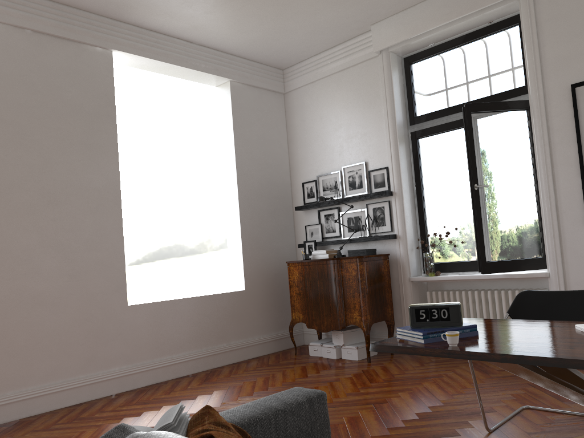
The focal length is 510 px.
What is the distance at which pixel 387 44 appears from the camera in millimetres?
6006

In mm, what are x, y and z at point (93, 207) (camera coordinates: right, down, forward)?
(-2048, -234, 5209)

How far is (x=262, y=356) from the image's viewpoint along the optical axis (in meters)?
6.56

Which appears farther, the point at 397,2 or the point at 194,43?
the point at 194,43

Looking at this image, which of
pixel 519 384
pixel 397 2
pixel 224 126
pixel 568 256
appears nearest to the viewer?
pixel 519 384

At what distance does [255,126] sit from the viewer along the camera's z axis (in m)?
6.96

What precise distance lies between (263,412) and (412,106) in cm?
506

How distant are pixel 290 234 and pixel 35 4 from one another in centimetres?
407

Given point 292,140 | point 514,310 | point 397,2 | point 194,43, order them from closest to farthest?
point 514,310
point 397,2
point 194,43
point 292,140

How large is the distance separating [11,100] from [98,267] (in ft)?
5.85

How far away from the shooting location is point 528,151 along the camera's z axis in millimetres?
5214

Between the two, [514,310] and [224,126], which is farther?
[224,126]

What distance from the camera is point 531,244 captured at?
5.16 meters

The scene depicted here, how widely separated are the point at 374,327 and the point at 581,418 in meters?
3.07

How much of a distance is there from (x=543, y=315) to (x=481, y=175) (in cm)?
198

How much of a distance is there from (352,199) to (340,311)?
1.43 metres

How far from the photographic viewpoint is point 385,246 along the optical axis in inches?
246

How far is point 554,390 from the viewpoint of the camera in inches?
95.0

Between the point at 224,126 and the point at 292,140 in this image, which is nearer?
the point at 224,126

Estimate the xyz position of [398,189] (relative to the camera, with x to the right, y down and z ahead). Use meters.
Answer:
(1.28, -0.49, 6.07)

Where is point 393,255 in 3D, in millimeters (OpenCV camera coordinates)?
(1234, 307, 6163)

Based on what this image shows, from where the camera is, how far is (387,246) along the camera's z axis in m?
6.22

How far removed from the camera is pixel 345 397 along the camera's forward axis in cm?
440
